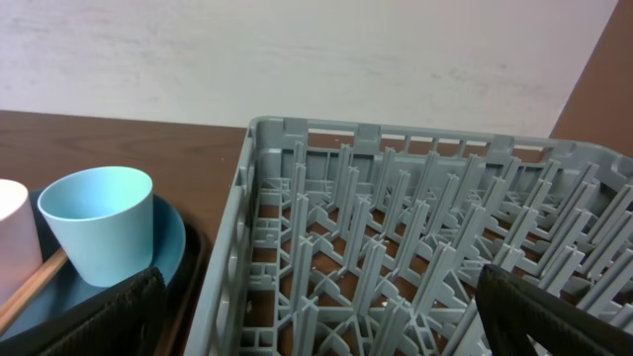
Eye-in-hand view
- In the camera's view, which direction should the gripper travel to get farther from the light-blue cup @ (x=95, y=206), left or right?
- right
- Turn this photo upside down. Is the gripper then to the right or left of the light-blue cup @ (x=95, y=206)?
- left
